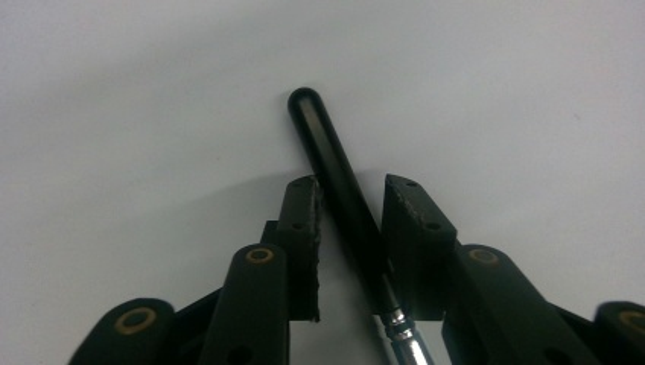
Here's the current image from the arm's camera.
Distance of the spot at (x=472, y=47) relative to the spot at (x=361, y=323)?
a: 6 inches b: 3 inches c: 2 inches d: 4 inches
d
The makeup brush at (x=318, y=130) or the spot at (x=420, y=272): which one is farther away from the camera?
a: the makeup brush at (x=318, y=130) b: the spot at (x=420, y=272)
a
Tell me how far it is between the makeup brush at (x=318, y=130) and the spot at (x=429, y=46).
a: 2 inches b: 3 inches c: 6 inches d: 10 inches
a
